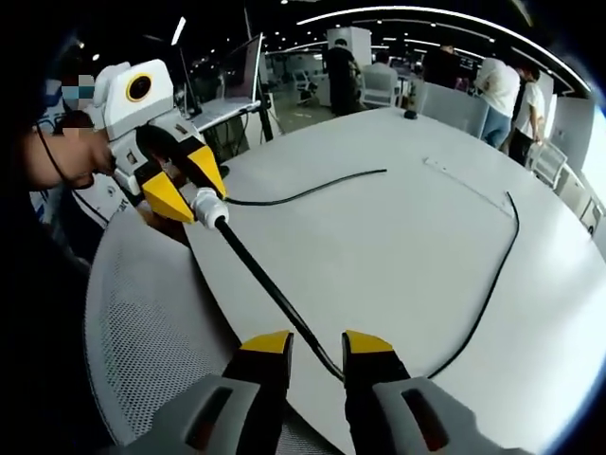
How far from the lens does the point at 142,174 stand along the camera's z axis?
0.106 metres

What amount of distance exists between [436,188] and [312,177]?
0.294m

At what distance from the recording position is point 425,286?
0.801 feet

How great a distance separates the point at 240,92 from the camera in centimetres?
53.3

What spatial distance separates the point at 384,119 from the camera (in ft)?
2.430

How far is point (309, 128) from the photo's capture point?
68.7cm

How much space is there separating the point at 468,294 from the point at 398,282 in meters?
0.120

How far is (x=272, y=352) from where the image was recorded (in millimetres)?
81

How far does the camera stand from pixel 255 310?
249mm

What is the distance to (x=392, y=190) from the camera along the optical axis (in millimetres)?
393

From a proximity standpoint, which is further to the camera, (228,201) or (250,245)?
(228,201)

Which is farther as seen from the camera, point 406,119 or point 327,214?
point 406,119

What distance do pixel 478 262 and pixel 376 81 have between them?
2.860 m

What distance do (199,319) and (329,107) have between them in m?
4.407

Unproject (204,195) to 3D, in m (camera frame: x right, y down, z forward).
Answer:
(-0.074, -0.028, 0.125)

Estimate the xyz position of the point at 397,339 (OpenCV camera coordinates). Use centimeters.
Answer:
(10.5, 12.6, 20.3)

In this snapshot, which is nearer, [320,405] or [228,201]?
[320,405]

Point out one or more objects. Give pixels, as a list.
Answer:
- cable (257, 270)
